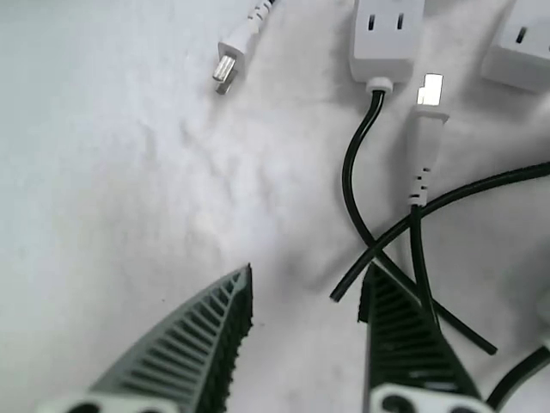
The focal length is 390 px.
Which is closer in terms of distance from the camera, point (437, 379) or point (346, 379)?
point (437, 379)

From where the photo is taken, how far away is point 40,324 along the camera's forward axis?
17.7 cm

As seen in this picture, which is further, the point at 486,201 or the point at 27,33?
the point at 27,33

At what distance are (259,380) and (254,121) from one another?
10.4 centimetres

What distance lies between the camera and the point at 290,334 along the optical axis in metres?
0.15

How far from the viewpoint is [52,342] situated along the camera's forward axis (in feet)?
0.57

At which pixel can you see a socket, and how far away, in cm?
(387,35), 14.5 cm

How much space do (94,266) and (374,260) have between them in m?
0.12

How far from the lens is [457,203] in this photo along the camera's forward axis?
0.467 ft

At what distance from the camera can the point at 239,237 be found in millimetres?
161

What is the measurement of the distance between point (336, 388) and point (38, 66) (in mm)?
209

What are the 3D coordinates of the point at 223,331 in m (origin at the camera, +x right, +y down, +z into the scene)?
(-0.011, 0.033, 0.098)

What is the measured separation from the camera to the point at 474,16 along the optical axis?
0.15 meters

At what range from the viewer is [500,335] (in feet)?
0.43

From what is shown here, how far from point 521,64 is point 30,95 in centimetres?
22.0

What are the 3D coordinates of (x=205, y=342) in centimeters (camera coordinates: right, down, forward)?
(-1.5, 3.4, 9.4)

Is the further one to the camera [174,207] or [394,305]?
[174,207]

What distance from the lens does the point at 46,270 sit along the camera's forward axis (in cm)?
18.1
